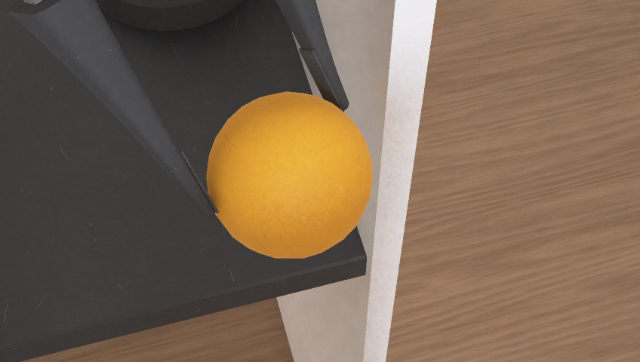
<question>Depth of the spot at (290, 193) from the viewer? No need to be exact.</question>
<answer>17 in</answer>
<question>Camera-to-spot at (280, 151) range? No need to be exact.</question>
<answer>17 in</answer>
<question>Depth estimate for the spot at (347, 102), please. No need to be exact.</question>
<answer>19 in</answer>
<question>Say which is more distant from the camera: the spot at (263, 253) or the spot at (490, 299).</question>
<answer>the spot at (490, 299)</answer>
